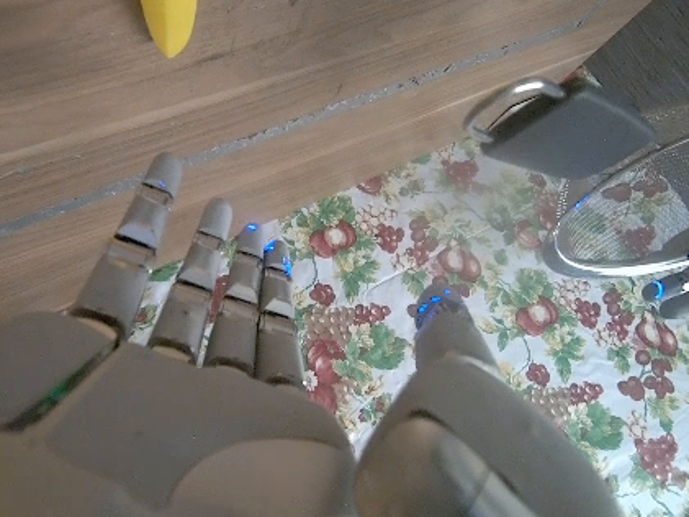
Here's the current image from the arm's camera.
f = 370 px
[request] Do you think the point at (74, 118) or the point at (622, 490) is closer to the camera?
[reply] point at (74, 118)
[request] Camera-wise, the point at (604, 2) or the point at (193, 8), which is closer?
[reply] point at (193, 8)
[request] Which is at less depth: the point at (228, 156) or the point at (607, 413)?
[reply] point at (228, 156)
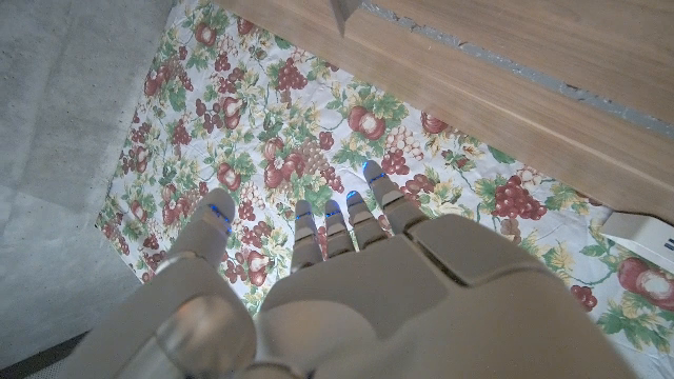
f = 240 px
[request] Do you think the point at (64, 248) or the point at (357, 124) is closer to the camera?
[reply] point at (357, 124)
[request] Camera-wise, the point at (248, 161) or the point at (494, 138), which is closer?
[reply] point at (494, 138)
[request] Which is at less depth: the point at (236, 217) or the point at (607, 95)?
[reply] point at (607, 95)
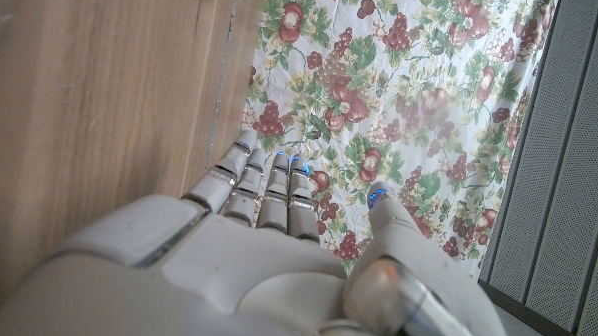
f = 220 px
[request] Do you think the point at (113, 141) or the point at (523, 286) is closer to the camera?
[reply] point at (113, 141)
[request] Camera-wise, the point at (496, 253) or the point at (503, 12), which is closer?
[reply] point at (503, 12)
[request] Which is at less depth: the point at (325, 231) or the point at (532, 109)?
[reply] point at (325, 231)
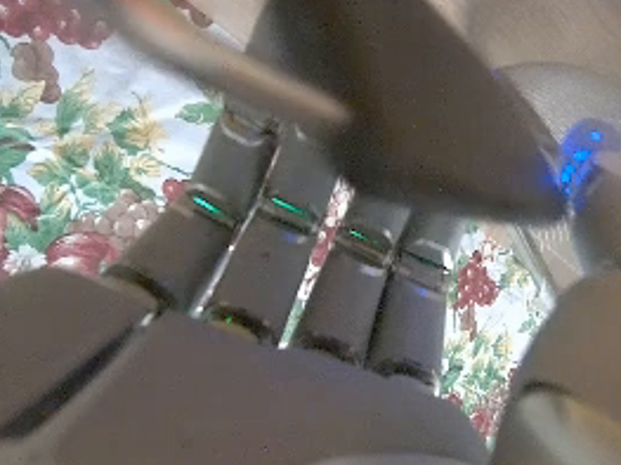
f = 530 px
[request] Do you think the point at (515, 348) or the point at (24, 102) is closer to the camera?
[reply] point at (24, 102)
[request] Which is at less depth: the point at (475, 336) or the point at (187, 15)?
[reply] point at (187, 15)
